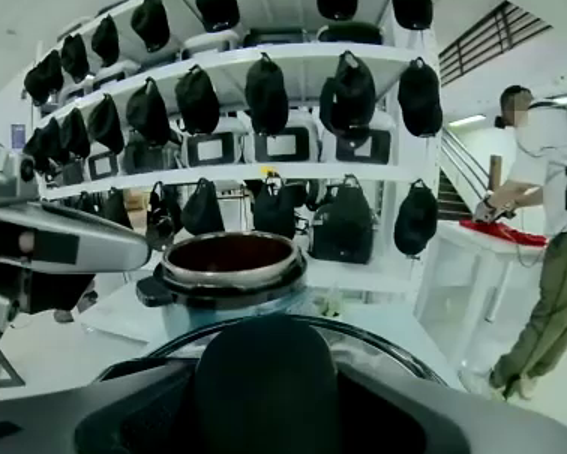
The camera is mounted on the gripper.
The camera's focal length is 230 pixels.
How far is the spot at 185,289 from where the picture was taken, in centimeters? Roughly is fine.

About 26 centimeters

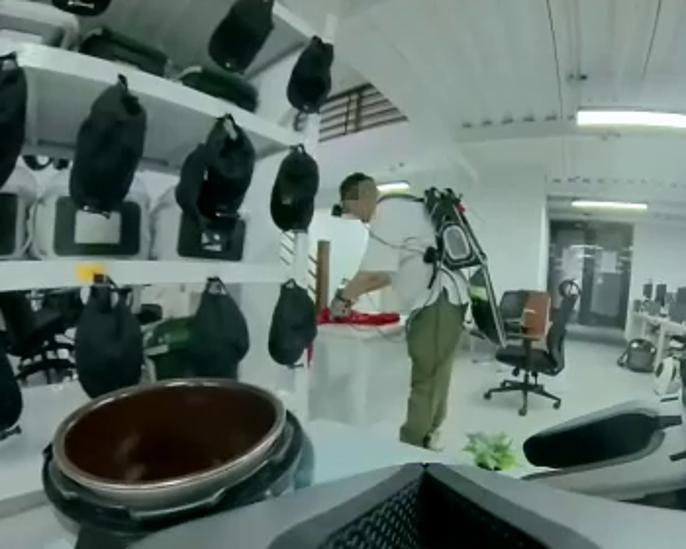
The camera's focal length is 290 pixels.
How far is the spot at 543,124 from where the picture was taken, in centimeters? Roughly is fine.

About 258 centimeters

